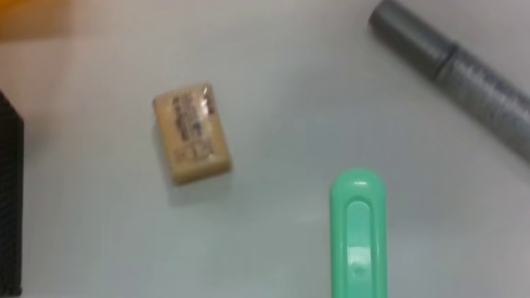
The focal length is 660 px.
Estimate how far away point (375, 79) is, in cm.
24.8
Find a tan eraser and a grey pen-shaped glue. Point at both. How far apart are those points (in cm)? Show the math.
Tan eraser: pixel (193, 134), depth ≈ 23.7 cm
Grey pen-shaped glue: pixel (473, 76), depth ≈ 23.0 cm
Difference in the image plane ≈ 9.8 cm
Depth difference = 23.7 − 23.0 = 0.7 cm
Straight-line distance = √(difference in the image plane² + depth difference²) = √(9.8² + 0.7²) = 9.8 cm
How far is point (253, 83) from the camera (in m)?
0.25
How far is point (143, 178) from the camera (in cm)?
24.8
